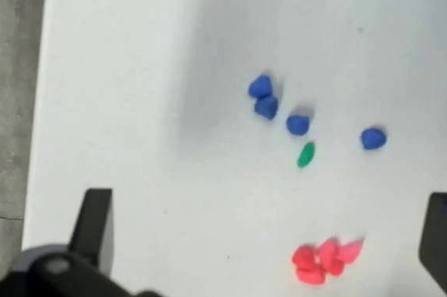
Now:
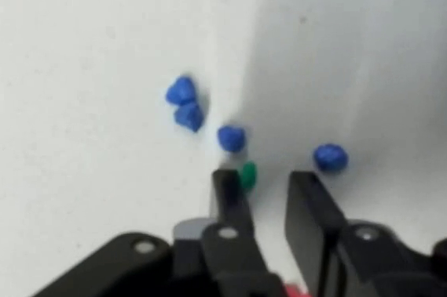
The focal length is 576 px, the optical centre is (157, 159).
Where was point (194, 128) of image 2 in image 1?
[269, 117]
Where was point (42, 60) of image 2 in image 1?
[148, 61]
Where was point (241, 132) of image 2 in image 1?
[307, 120]
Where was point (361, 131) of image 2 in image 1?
[397, 118]
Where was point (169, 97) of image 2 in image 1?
[250, 92]
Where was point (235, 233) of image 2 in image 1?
on the gripper
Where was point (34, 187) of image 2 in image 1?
[132, 165]
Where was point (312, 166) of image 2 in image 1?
[358, 145]
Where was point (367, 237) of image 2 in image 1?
on the gripper
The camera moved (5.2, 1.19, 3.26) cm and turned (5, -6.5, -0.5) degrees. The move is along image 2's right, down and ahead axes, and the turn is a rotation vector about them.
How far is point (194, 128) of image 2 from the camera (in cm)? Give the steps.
Match in image 1: (269, 117)
Lens distortion: small
Corrected for the turn = (269, 117) rotated by (-5, 6.5, 0.5) degrees = (338, 168)
Disparity in x = 338 - 194 = 144 px
Pixels from centre = 338 - 157 = 181 px
Depth = (focal length * move right - pixels from centre * move ahead) / disparity = (576 * 5.2 - 181 * 3.26) / 144 = (2995.2 - 590.06) / 144 = 2405.14 / 144 = 16.7 cm
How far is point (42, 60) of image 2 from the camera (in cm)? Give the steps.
Match in image 1: (148, 61)
Lens distortion: small
Corrected for the turn = (148, 61) rotated by (-5, 6.5, 0.5) degrees = (214, 112)
Disparity in x = 214 - 42 = 172 px
Pixels from centre = 214 - 157 = 57 px
Depth = (focal length * move right - pixels from centre * move ahead) / disparity = (576 * 5.2 - 57 * 3.26) / 172 = (2995.2 - 185.82) / 172 = 2809.38 / 172 = 16.3 cm
